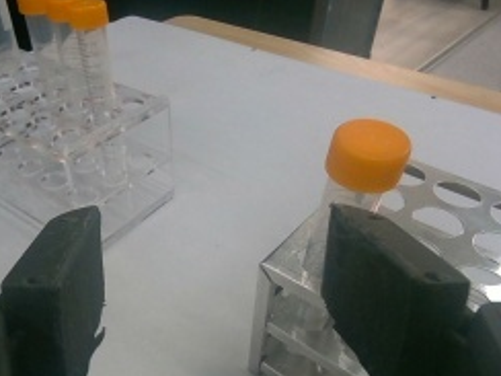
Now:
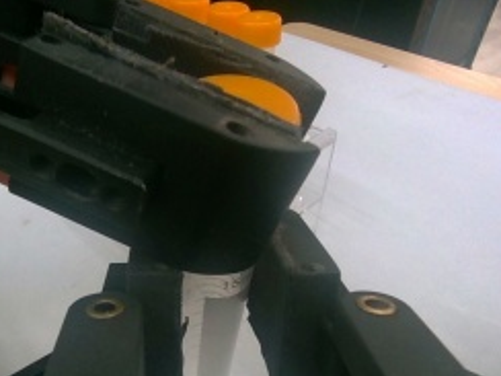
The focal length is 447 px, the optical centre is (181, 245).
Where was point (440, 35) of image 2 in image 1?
[340, 26]
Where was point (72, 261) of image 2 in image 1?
out of view
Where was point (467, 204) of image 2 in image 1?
[305, 158]
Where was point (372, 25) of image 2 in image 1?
[274, 18]
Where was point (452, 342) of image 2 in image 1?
hidden
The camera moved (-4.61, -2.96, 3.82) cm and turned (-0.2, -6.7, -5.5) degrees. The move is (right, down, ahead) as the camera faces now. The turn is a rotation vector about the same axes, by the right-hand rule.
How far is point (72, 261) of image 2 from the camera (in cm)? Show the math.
In image 1: out of view, so can't triangulate
Estimated depth ≈ 26.3 cm
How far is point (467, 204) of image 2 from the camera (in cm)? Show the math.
In image 1: (305, 158)
Lens distortion: small
With the camera's turn undone = (305, 158) rotated by (0.2, 6.7, 5.5) degrees = (372, 168)
Disparity in x = 372 - 467 = -95 px
Pixels from centre = 372 - 181 = 191 px
Depth = (focal length × move right - pixels from centre × move ahead) / disparity = (447 × (-4.61) - 191 × 3.82) / (-95) = (-2060.67 - 729.62) / (-95) = -2790.29 / (-95) = 29.4 cm
